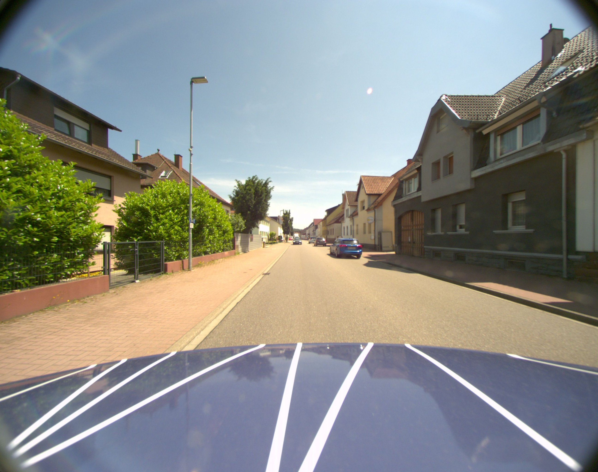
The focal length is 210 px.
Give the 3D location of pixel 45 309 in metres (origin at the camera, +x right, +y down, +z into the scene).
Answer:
(-4.99, 1.40, 4.11)

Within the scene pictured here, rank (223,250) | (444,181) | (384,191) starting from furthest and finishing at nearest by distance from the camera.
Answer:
(384,191) > (223,250) > (444,181)

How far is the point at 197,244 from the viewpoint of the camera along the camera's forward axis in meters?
10.5

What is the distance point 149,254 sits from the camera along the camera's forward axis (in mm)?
7858

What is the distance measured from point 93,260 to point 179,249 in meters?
3.70

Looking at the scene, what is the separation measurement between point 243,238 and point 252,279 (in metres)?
10.9

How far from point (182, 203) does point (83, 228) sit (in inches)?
169

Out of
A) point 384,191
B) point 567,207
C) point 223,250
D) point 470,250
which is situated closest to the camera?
point 567,207

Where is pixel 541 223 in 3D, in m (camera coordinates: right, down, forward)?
(8.45, -0.53, 7.35)

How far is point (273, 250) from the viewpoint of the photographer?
2293 centimetres

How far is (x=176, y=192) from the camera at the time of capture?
30.6 feet

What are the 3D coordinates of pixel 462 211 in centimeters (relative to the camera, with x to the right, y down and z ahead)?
(864, -143, 1116)

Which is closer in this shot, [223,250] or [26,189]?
[26,189]

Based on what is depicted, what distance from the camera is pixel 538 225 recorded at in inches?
293

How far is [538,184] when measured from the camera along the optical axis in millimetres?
7447

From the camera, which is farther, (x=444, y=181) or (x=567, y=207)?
(x=444, y=181)

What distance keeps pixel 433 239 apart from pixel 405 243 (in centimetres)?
397

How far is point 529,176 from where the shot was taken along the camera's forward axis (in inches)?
304

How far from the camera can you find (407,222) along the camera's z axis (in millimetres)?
16816

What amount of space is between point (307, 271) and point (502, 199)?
347 inches

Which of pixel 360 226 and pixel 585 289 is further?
pixel 360 226

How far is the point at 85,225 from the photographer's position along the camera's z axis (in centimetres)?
521

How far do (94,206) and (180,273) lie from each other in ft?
13.6
